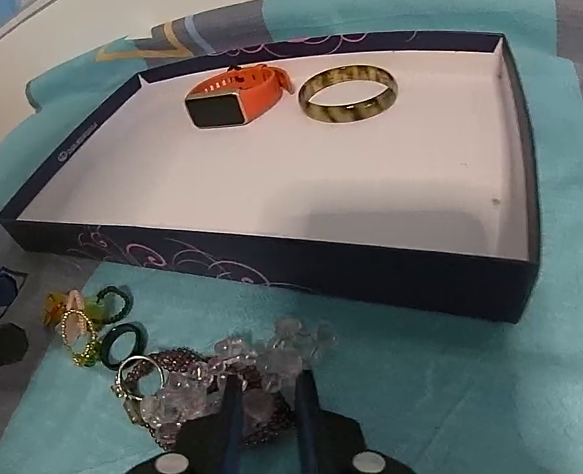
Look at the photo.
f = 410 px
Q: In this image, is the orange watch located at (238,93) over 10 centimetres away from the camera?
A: Yes
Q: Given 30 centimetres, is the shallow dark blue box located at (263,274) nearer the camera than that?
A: Yes
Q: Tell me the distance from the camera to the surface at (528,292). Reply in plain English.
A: The camera is separated from the surface at (528,292) by 10.7 centimetres.
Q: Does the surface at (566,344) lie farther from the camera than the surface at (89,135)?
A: No
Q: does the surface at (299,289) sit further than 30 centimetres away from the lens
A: No
